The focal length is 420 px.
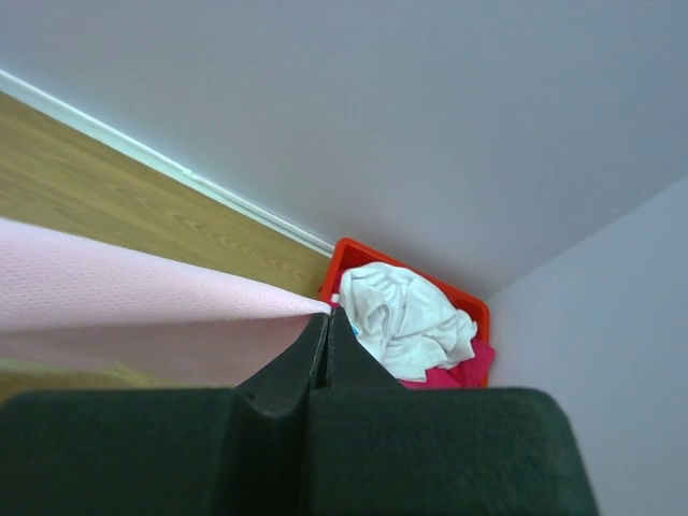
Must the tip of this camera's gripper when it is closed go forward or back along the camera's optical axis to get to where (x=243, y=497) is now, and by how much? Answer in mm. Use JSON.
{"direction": "back", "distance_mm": 107}

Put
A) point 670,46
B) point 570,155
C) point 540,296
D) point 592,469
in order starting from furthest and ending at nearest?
point 540,296
point 570,155
point 592,469
point 670,46

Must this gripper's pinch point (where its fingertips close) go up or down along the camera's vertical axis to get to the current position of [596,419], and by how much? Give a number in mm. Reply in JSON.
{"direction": "down", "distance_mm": 157}

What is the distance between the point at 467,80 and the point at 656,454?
421 mm

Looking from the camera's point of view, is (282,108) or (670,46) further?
(282,108)

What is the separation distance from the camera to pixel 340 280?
64.9 centimetres

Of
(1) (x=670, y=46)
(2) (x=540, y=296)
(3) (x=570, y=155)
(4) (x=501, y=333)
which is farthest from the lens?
(4) (x=501, y=333)

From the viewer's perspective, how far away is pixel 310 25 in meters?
0.470

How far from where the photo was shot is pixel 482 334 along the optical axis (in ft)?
2.315

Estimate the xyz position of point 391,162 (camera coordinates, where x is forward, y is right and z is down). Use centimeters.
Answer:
(58.6, 6.2, -13.5)

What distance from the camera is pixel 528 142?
19.93 inches

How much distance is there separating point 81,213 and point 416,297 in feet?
1.666

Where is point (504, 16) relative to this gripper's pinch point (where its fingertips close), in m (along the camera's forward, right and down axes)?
(0.263, 0.162, -0.260)

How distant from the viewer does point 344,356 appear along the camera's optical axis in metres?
0.098

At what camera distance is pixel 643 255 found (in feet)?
1.633

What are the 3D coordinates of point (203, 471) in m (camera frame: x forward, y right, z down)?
(0.032, -0.011, 0.016)

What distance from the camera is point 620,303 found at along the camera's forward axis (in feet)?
1.635

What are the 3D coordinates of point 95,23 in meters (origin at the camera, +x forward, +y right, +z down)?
(0.544, -0.329, -0.309)

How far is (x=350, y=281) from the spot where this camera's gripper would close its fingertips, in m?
0.457

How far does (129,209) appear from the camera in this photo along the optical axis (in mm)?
632

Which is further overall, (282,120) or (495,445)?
(282,120)

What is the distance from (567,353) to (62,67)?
81.3cm

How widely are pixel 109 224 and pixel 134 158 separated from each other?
0.432ft

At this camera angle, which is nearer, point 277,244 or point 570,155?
point 570,155

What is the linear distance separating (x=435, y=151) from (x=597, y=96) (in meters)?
0.187

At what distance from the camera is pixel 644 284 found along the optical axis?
1.573ft

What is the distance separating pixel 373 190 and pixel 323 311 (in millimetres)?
508
